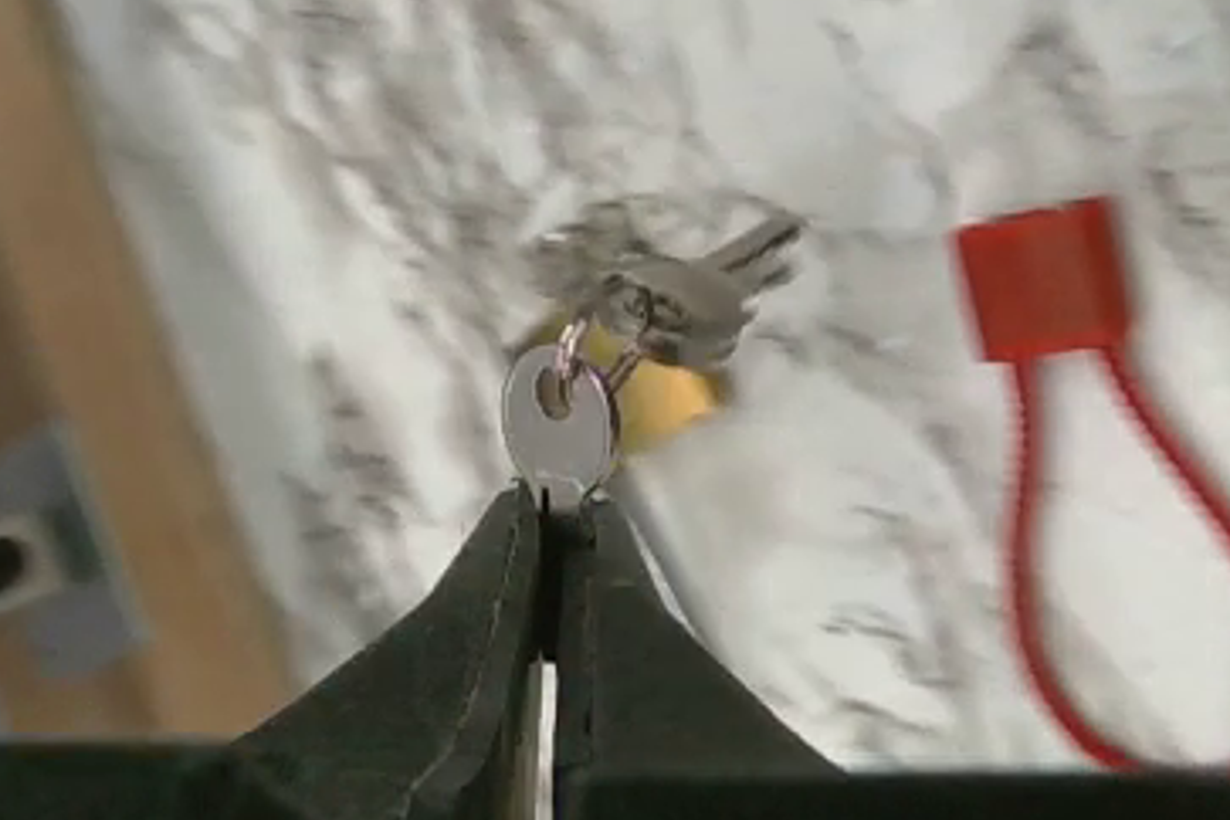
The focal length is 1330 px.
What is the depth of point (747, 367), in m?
0.355
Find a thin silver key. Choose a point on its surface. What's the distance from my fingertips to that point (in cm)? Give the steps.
Where the fingertips would meet: at (562, 536), depth ≈ 14.9 cm
Thin silver key: at (560, 418), depth ≈ 12.8 cm
Ahead = object depth - fingertip depth = 12.8 - 14.9 = -2.1 cm
Right of the fingertips ≈ 0.1 cm
Down from the fingertips ≈ -1.4 cm
Total distance = √(ahead² + right² + down²) = √((-2.1)² + 0.1² + (-1.4)²) = 2.5 cm
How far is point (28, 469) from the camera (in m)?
0.558
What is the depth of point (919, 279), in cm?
32.1
